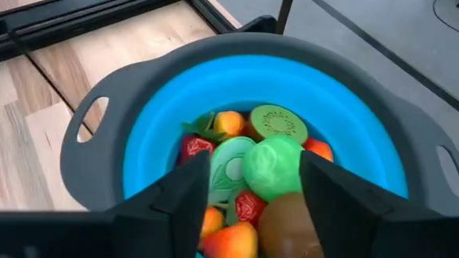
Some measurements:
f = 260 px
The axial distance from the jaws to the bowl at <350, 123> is 92 millimetres.
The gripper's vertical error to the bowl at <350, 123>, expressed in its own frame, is 20 millimetres down.
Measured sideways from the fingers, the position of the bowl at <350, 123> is 83 millimetres right.
